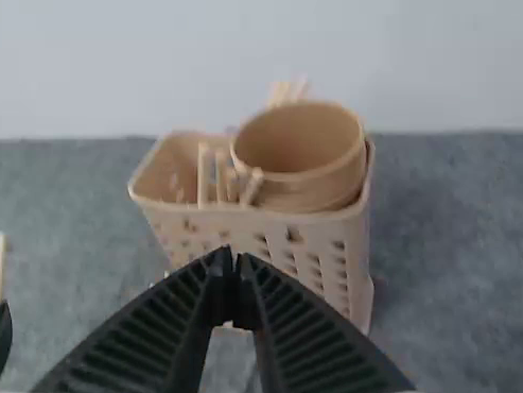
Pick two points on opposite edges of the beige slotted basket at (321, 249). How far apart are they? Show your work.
True size ≈ 14.3 cm
Opposite edges: (151, 226), (368, 235)
Size in pixels = sqrt((368 - 151)^2 + (235 - 226)^2) = 217 px
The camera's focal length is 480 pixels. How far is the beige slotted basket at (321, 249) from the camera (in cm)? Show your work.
Depth = focal length * true size / size in pixels = 480 * 14.3 / 217 = 31.6 cm
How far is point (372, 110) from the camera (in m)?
0.54
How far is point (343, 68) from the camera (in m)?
0.51
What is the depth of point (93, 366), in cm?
8.5
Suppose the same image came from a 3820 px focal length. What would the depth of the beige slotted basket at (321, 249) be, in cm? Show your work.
Depth = focal length * true size / size in pixels = 3820 * 14.3 / 217 = 251.7 cm
